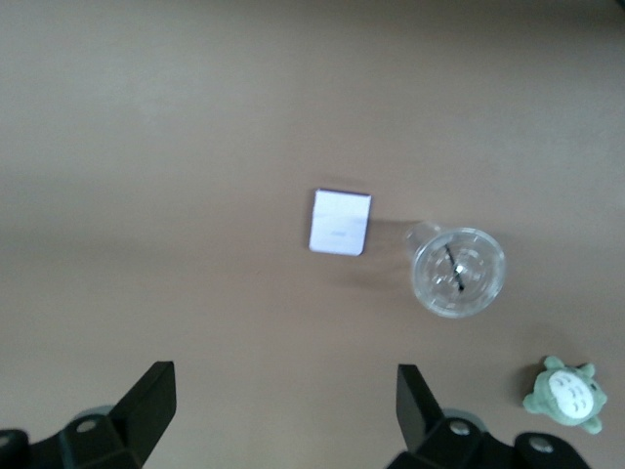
[request] What side-to-side motion aligns the claw with the cup at [459, 263]?
[reply] 16.7 cm right
[request] How far ahead, along the approach direction, is the cup at [459, 263] from the gripper fingers?
[reply] 23.8 cm
[request] Relative to the claw's center line in the wrist camera, how far up or down is the cup at [459, 263]?
[reply] 0.3 cm up
